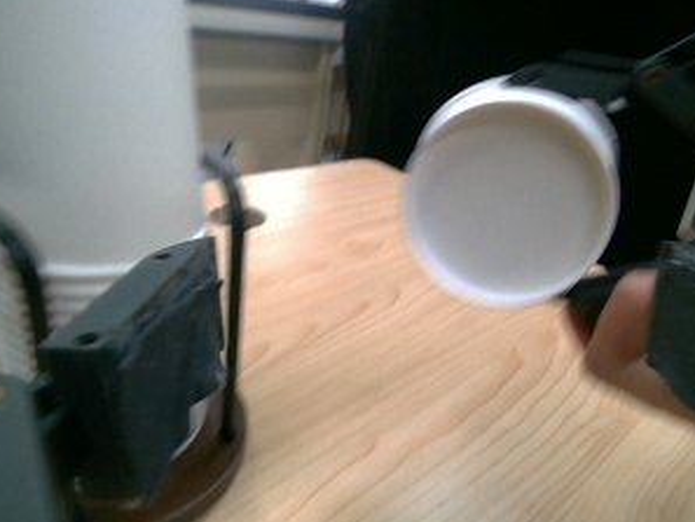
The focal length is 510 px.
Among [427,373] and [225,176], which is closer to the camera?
[225,176]

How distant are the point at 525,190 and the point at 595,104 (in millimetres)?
38

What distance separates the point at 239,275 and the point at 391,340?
0.160 meters

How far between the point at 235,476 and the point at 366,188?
0.398 meters

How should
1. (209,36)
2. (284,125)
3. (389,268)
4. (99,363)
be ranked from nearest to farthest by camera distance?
(99,363)
(389,268)
(209,36)
(284,125)

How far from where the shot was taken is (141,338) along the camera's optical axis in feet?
0.232

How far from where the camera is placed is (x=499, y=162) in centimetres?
16.4

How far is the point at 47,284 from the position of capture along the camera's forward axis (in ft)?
0.521

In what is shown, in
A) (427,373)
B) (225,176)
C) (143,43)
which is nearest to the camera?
(143,43)

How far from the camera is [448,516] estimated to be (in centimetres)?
22.3

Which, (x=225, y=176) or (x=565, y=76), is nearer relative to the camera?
(x=565, y=76)

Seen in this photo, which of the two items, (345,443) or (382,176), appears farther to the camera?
(382,176)

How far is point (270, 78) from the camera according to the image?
1739 millimetres

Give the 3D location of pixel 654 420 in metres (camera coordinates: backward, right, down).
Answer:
(-0.295, 0.186, 0.097)

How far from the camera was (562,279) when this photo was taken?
6.63 inches

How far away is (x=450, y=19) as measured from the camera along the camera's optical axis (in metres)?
1.123

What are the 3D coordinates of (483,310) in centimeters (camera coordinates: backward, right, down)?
(-38.1, 10.4, 3.7)

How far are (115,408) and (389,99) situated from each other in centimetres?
144.8

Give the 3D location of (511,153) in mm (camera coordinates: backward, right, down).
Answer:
(-162, 54, -35)

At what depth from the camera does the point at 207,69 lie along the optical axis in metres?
1.587

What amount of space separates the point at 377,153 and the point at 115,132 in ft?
4.783

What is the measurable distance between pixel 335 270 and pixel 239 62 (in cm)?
142.9

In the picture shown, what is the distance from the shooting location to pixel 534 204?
16.5cm
